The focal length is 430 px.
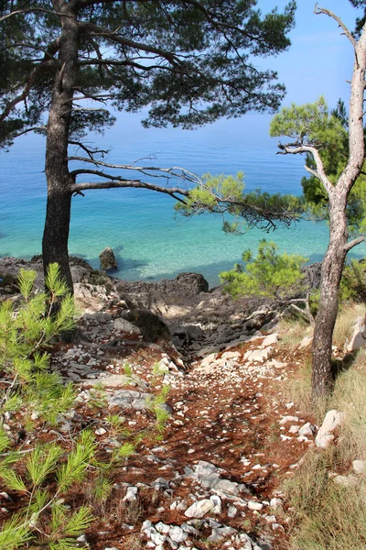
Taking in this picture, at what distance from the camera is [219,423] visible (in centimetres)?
573

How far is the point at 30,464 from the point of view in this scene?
260 cm

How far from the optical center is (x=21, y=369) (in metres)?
2.95

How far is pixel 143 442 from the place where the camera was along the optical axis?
5012 mm

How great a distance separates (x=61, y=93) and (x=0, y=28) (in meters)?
1.91

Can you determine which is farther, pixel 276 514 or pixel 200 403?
pixel 200 403

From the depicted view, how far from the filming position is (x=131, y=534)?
3.32 meters

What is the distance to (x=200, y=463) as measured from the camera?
177 inches

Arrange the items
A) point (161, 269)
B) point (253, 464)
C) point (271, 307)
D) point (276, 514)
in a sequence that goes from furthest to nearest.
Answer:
point (161, 269) → point (271, 307) → point (253, 464) → point (276, 514)

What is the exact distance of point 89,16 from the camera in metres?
9.32

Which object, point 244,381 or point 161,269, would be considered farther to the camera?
point 161,269

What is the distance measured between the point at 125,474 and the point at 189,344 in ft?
24.0

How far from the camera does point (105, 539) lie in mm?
3262

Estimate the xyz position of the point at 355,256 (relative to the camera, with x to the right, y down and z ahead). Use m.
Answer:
(9.72, -1.06, 24.20)

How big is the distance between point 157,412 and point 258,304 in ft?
39.2

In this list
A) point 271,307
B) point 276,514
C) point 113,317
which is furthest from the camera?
point 271,307

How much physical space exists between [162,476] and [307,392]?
271cm

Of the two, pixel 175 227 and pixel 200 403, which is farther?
pixel 175 227

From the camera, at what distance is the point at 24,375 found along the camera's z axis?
2957mm

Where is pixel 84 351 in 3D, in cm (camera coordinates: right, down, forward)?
(-179, 139, 780)

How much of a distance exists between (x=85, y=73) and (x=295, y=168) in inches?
1724

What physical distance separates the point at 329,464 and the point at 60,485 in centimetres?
282

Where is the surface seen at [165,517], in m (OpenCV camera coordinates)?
(-0.15, 2.02, 3.59)
